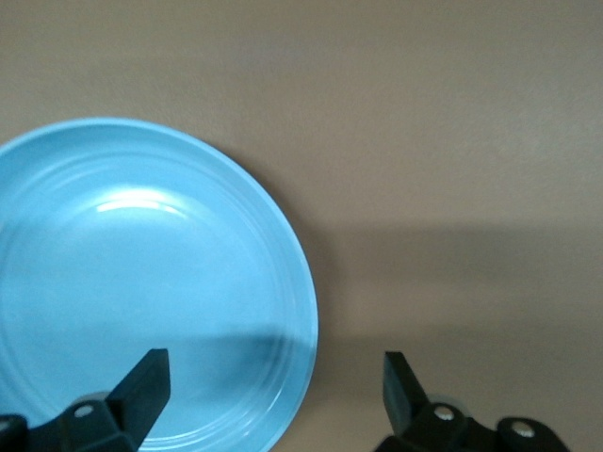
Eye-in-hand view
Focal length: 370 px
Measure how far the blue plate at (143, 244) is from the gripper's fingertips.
roughly 3.8in

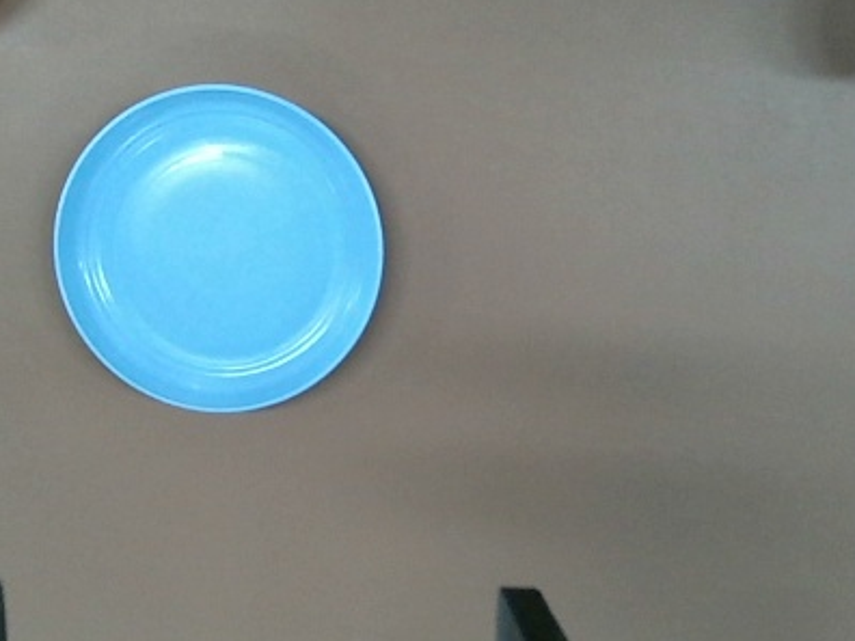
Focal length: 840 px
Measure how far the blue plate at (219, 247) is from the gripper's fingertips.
roughly 14.7in

